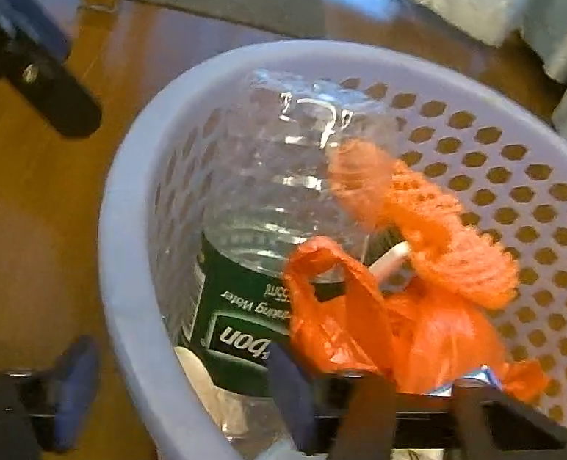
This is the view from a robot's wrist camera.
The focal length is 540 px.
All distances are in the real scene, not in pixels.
What's the distance between point 161,18 and point 358,39?
roughly 0.281 m
Length of the straight line joining point 81,15 and point 46,67?
roughly 0.519 m
Could you estimate how far point 46,67 is from the camera?
roughly 0.146 m
Camera-to-point 301,28 range?
roughly 0.712 m
